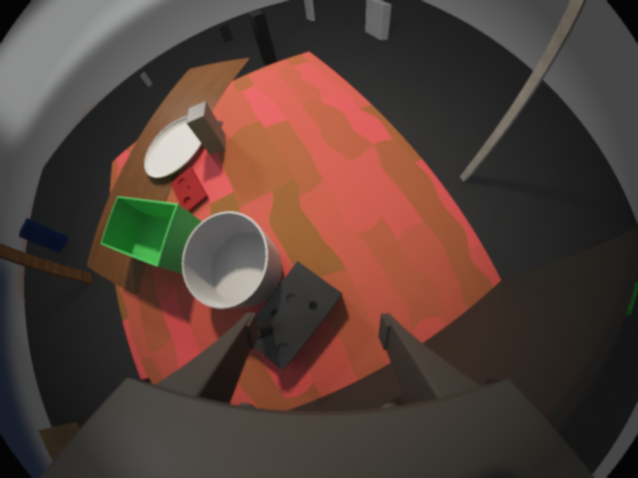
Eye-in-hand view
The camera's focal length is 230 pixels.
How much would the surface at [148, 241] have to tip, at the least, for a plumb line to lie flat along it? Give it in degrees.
90

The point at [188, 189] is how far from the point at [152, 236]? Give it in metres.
0.115

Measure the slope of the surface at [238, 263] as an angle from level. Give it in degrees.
0

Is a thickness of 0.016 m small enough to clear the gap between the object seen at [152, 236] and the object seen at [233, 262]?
Yes

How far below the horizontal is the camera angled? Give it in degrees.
72

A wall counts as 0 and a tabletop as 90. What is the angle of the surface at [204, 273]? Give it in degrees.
2

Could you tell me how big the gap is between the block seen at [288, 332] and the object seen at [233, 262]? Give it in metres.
0.008

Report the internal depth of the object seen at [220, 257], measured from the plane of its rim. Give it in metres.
0.070

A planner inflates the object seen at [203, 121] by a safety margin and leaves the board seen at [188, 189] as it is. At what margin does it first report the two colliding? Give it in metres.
0.043

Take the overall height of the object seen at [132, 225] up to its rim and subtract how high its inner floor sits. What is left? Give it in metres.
0.080

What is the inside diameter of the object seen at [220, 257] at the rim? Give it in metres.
0.114

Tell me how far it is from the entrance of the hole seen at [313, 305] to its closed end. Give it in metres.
0.012

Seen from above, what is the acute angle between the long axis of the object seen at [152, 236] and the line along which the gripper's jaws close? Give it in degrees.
11

